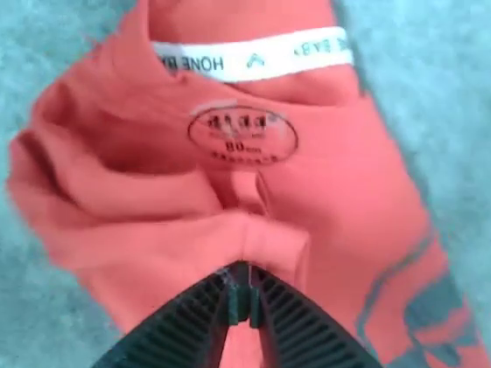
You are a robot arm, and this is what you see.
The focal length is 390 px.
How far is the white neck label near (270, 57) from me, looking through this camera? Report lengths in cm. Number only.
11.3
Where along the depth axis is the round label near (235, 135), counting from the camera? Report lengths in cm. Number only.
11.8
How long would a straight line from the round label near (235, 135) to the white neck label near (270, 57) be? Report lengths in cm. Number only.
2.4
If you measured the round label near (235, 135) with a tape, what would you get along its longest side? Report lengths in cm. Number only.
3.3
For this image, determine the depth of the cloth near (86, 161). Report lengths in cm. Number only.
11.9
